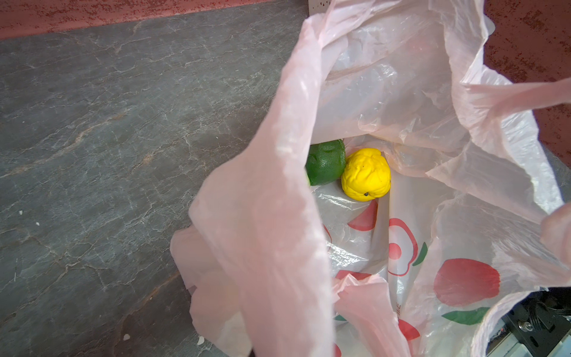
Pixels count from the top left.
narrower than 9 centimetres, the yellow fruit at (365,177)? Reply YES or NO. YES
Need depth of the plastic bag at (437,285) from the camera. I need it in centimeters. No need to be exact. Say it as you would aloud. Twenty-three centimetres
